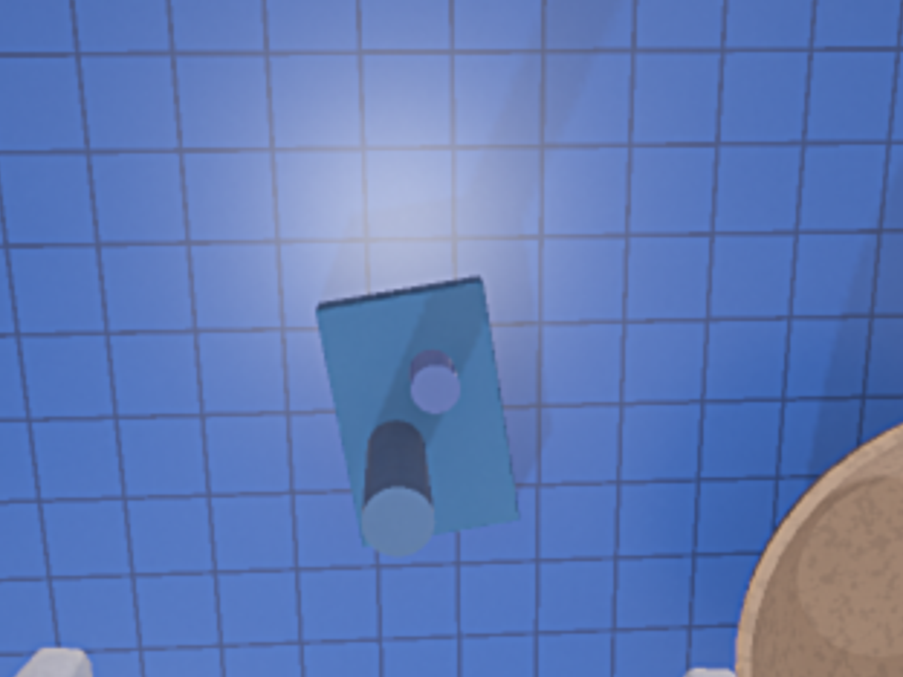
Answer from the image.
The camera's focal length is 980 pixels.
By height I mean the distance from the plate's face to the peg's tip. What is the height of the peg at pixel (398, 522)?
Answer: 2 inches
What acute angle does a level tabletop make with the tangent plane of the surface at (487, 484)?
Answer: 0°
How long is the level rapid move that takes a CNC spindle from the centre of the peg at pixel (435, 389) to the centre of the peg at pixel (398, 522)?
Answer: 1 inch
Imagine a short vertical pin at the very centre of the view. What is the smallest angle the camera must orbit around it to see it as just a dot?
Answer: 10°
